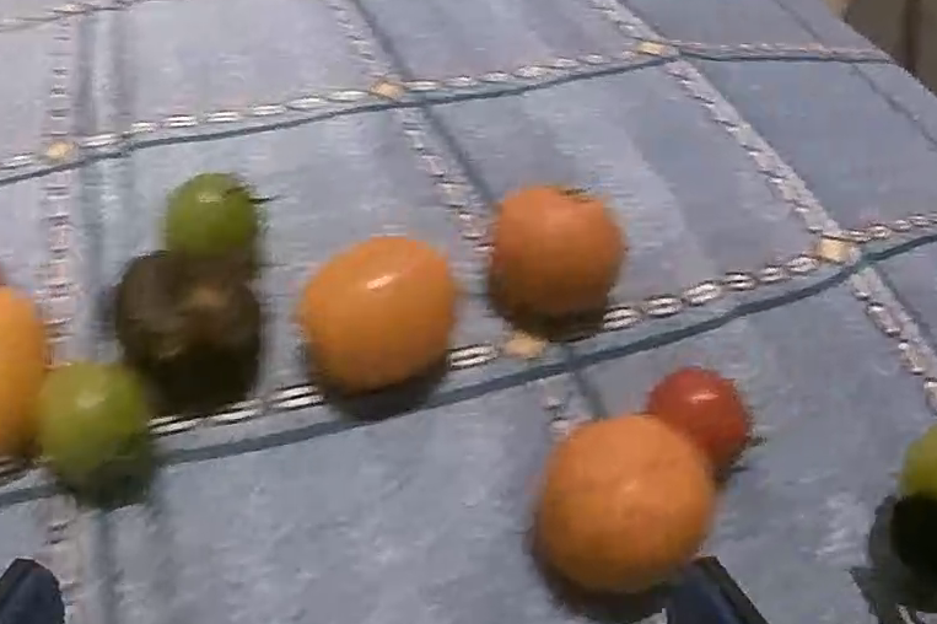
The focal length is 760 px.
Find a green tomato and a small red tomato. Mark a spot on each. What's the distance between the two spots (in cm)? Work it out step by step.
Green tomato: pixel (91, 424), depth: about 15.8 cm
Small red tomato: pixel (698, 402), depth: about 16.7 cm
Gap across the image: about 13.9 cm
Depth gap = 16.7 - 15.8 = 0.9 cm
Straight-line distance = sqrt(gap across the image^2 + depth gap^2) = sqrt(13.9^2 + 0.9^2) = 13.9 cm
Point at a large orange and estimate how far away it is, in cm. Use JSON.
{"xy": [629, 496], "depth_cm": 14.1}
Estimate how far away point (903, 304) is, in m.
0.210
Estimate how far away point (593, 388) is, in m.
0.194
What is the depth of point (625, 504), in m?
0.140
